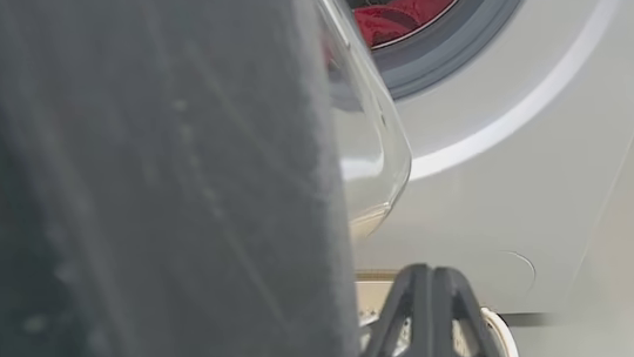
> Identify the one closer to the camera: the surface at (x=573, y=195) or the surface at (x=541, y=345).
The surface at (x=573, y=195) is in front.
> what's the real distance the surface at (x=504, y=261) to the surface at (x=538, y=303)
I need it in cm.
Around 9.9 centimeters, point to point.
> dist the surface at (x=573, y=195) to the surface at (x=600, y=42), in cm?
That's roughly 16.4 centimeters.
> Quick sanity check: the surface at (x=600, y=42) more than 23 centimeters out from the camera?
Yes.
